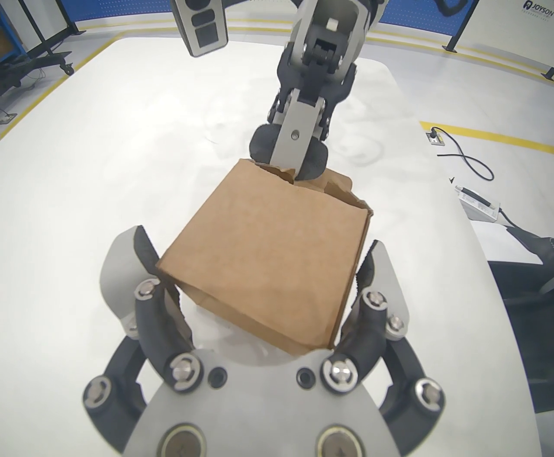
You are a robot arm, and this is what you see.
The range from the camera to the carton at (268, 247) is 0.10 meters.
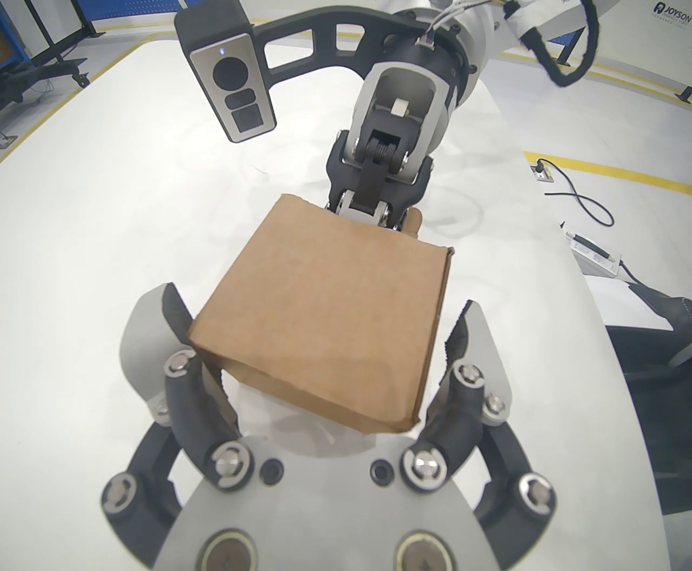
The range from the camera to the point at (111, 341) is 0.16 meters.
